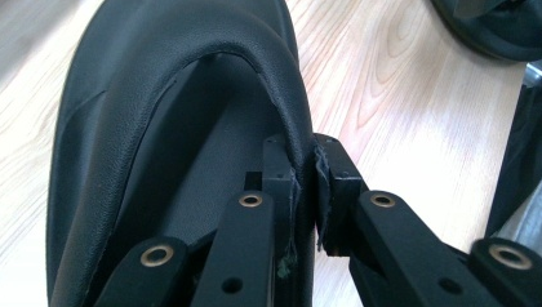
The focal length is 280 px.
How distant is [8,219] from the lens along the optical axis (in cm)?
15.5

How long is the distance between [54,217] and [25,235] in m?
0.021

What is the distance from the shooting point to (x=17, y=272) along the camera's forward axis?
0.150 m

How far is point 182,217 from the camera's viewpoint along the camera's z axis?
156 millimetres

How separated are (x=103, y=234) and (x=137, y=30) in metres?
0.150

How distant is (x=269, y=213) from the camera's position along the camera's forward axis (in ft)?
0.227

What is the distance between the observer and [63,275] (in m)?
0.081

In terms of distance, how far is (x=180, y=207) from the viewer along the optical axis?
0.514 feet

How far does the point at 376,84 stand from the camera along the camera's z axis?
0.229 m

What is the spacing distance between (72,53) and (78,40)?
0.40 inches

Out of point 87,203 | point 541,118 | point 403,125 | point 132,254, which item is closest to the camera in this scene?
point 132,254

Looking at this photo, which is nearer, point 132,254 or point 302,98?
point 132,254

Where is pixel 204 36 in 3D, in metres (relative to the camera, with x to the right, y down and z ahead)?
(-0.021, -0.036, 0.087)

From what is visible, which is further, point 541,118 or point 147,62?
point 541,118

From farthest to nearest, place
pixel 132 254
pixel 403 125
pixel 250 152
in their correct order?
1. pixel 403 125
2. pixel 250 152
3. pixel 132 254

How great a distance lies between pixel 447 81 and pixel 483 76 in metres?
0.043

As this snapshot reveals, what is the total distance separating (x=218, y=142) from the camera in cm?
16.3

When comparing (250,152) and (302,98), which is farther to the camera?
(250,152)

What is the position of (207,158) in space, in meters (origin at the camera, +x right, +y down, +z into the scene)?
(-0.037, 0.003, 0.162)

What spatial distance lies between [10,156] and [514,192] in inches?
14.33

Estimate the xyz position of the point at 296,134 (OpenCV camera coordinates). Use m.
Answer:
(0.008, -0.006, 0.090)

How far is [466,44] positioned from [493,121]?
0.255 feet

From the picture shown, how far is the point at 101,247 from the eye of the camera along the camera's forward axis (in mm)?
80
